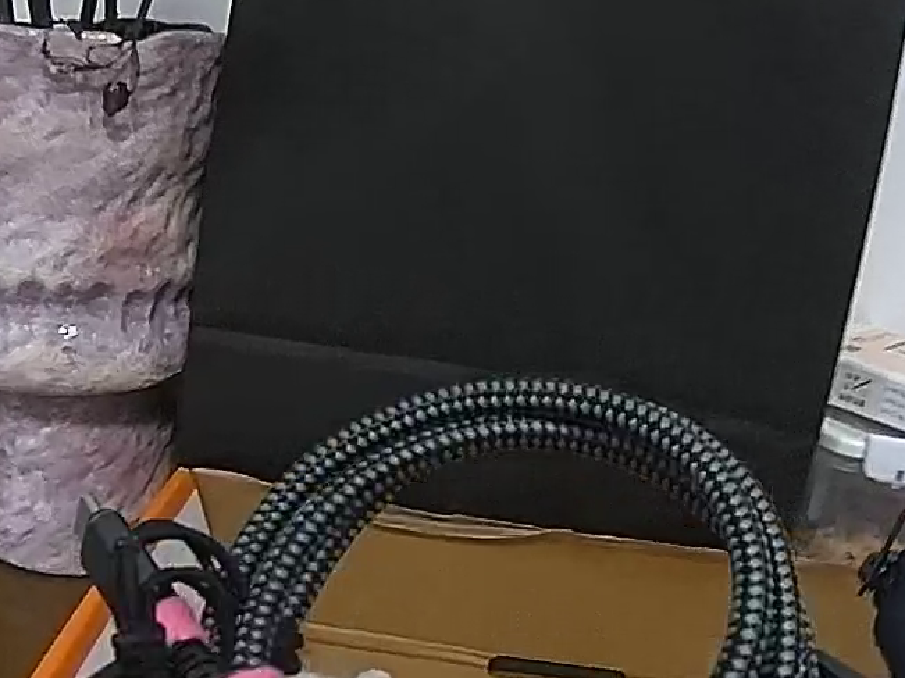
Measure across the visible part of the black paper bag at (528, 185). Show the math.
Real span ≈ 24.8 cm
Endpoints: (215, 138), (864, 236)
Apparent span = sqrt((864 - 215)^2 + (236 - 138)^2) = 656 px
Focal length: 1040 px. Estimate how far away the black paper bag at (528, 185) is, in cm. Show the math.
Distance = focal length * real span / apparent span = 1040 * 24.8 / 656 = 39.3 cm
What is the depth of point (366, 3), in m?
0.362
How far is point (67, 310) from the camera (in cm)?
38.7
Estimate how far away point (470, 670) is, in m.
0.427
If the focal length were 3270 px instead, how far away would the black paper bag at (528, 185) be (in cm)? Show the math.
Distance = focal length * real span / apparent span = 3270 * 24.8 / 656 = 123.6 cm
